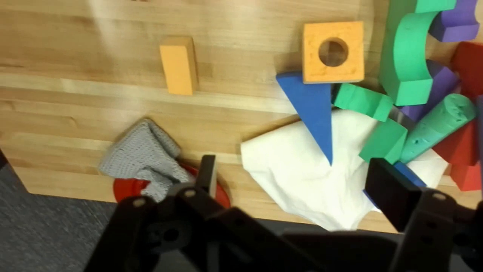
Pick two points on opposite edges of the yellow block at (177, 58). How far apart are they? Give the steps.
Actual size ≈ 8.0 cm
Edges: (175, 37), (182, 94)
Size in the image = √((182 − 175)² + (94 − 37)²) = 57 px
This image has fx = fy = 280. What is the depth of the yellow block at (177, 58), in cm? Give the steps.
Distance from the camera = focal length × actual size ÷ size in the image = 280 × 8.0 ÷ 57 = 39.3 cm
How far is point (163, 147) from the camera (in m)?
0.505
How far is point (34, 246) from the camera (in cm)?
283.8
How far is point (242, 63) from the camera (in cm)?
41.8
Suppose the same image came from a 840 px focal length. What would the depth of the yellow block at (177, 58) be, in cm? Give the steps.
Distance from the camera = focal length × actual size ÷ size in the image = 840 × 8.0 ÷ 57 = 117.9 cm
